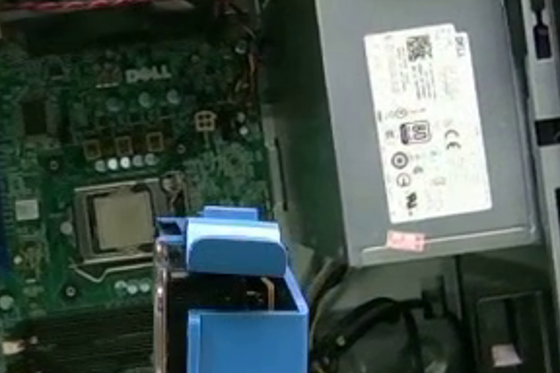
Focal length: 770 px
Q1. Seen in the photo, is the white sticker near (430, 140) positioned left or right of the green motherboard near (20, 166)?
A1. Right

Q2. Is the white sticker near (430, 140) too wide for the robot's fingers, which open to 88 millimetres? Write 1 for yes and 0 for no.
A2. 0

